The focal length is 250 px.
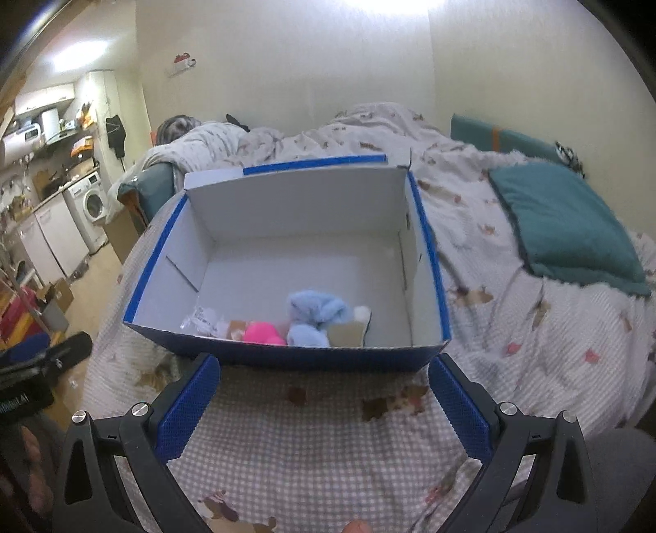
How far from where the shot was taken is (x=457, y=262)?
14.82 inches

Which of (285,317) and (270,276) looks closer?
(285,317)

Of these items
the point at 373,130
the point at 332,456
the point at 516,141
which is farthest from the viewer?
the point at 373,130

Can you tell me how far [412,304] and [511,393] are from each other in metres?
0.162

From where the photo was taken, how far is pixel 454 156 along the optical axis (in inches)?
28.66

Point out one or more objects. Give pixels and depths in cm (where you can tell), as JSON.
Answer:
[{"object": "bright pink soft toy", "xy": [263, 332], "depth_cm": 27.6}, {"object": "crumpled white wrapper", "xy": [203, 320], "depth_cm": 31.1}, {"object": "light blue plush toy", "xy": [316, 318], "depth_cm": 27.8}, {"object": "checked bedspread", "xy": [320, 443], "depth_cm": 20.8}, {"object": "teal pillow", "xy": [570, 230]}, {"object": "open blue box", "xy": [287, 357], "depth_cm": 22.3}]

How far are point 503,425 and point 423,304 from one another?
202 mm

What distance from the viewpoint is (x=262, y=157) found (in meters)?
1.053

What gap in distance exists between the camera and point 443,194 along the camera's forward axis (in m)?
0.577

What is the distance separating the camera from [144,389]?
25.6 cm

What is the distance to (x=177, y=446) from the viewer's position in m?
0.062

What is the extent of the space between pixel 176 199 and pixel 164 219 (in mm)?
93

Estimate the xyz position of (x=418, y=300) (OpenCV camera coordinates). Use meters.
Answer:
(0.104, 0.018, 0.270)

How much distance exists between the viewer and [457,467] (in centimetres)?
15.6

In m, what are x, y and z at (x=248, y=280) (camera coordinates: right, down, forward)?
(-0.119, -0.007, 0.374)

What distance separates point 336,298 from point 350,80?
166.6cm

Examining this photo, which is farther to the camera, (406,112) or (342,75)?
(342,75)

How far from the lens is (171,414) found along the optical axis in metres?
0.063
